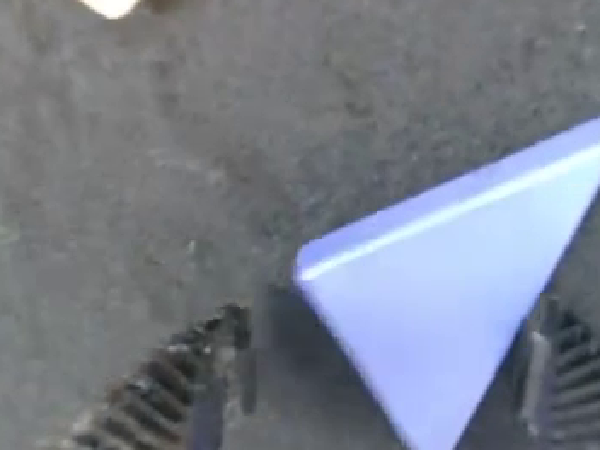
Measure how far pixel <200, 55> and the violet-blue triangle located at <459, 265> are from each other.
0.046 m
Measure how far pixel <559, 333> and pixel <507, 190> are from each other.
0.022 m
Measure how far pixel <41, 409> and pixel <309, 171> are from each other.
0.065 m
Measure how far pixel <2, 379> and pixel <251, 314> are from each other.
0.045 m
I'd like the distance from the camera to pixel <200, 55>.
0.104 m
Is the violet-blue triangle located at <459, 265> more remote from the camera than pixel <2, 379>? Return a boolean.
False
